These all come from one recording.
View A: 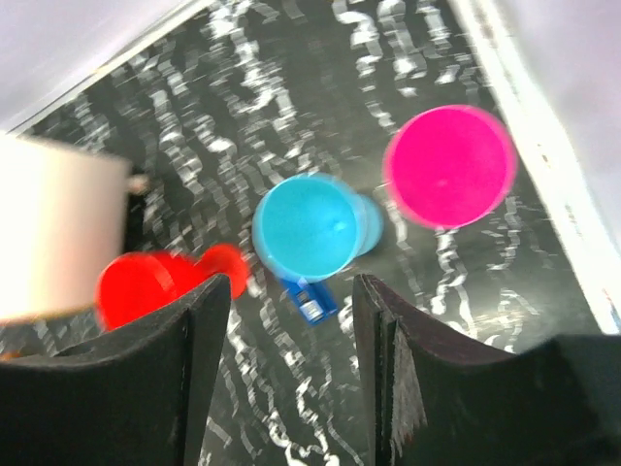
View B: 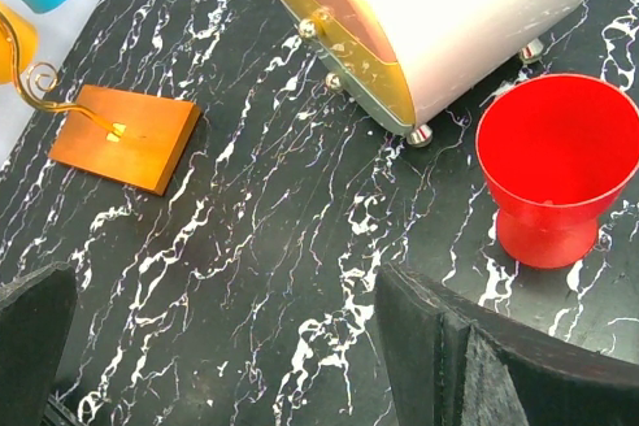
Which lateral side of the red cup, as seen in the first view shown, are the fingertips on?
right

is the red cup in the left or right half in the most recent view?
right

